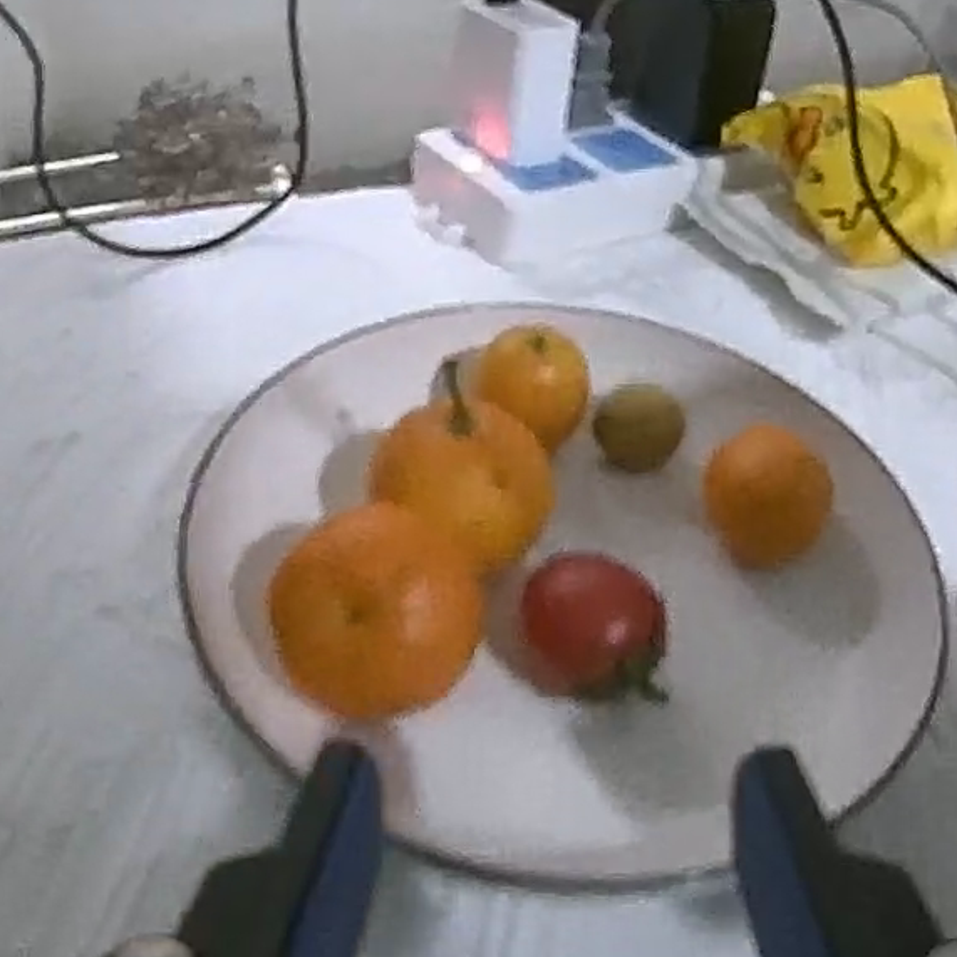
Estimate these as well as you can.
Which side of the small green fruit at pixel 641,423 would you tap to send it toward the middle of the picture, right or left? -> right
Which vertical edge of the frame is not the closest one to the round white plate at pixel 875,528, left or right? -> left
